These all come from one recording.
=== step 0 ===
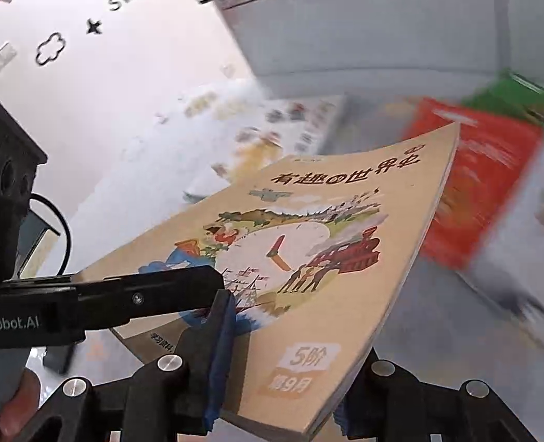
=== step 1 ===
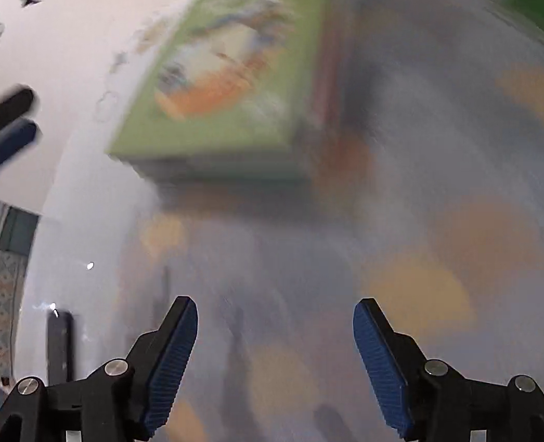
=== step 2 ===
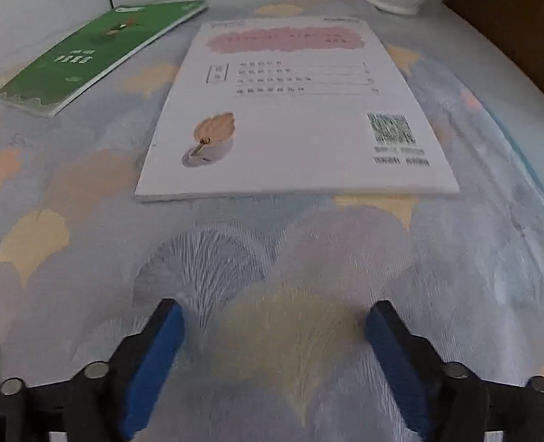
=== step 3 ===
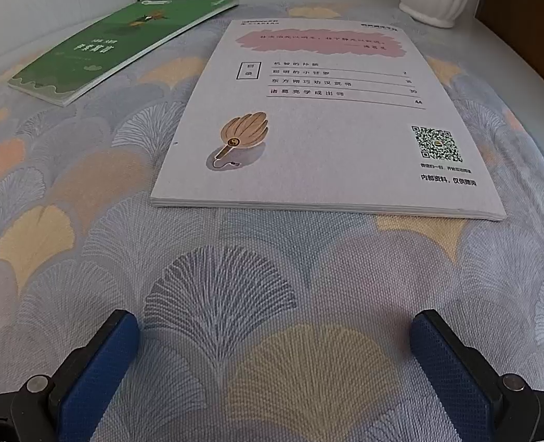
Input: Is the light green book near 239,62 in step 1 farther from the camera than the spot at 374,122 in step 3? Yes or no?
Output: yes
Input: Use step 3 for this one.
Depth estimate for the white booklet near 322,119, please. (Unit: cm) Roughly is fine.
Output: roughly 16 cm
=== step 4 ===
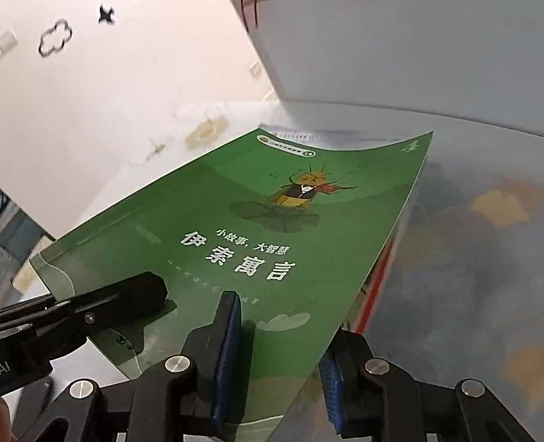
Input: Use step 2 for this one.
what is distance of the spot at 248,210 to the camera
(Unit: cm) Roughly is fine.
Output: roughly 15 cm
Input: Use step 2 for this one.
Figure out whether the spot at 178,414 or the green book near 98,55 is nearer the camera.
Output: the spot at 178,414
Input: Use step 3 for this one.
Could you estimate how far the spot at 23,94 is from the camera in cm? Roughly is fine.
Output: roughly 22 cm
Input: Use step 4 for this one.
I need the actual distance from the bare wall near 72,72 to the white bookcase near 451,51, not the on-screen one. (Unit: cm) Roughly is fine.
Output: roughly 130 cm
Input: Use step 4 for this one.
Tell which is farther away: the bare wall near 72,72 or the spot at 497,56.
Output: the bare wall near 72,72
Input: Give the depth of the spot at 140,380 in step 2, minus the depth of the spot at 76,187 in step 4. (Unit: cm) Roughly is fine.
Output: -109 cm
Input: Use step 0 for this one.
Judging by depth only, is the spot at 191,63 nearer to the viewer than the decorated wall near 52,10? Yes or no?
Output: no
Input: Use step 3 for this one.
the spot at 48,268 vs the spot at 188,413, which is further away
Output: the spot at 48,268
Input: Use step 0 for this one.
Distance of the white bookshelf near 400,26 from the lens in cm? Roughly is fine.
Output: roughly 40 cm
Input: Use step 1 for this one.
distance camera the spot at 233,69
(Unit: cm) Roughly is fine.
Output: roughly 19 cm
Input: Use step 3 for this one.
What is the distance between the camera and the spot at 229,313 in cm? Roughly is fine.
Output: roughly 11 cm
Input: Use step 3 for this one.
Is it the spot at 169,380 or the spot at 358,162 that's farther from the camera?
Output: the spot at 358,162
